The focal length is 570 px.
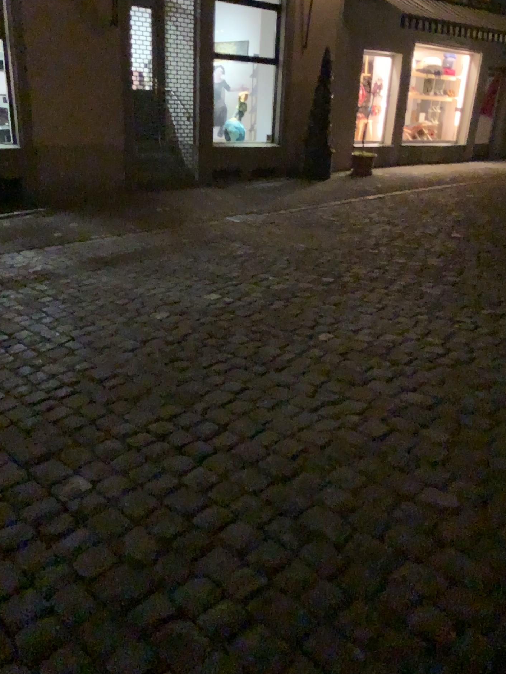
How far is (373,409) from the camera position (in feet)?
8.84

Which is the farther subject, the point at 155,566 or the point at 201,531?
the point at 201,531

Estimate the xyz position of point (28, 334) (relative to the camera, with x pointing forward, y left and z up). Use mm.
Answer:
(3871, 1530, 18)

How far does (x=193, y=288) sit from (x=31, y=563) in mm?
3080

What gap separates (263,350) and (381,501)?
150 centimetres

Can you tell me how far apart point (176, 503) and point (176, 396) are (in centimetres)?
86

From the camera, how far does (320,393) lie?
2863 millimetres

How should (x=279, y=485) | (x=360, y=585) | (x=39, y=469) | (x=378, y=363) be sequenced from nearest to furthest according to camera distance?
1. (x=360, y=585)
2. (x=279, y=485)
3. (x=39, y=469)
4. (x=378, y=363)

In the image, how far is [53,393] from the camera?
299cm

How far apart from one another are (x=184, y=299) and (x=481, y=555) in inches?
121

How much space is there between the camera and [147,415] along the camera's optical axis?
272cm

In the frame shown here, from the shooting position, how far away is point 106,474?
2.28 m

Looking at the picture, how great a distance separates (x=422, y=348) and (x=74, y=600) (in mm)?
2375

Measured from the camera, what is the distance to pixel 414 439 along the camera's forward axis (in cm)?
244

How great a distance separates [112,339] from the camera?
3693 millimetres

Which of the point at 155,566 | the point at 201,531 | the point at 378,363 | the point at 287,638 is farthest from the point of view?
the point at 378,363

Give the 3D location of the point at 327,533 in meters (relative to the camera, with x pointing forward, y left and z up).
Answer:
(1.91, -0.25, -0.66)

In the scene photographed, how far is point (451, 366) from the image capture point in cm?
311

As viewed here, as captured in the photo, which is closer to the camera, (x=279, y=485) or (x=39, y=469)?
(x=279, y=485)

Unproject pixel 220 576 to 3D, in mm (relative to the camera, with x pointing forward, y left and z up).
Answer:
(1763, 101, -739)

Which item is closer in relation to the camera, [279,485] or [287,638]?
[287,638]

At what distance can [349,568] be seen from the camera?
5.83 ft

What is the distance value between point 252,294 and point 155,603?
3.07 meters
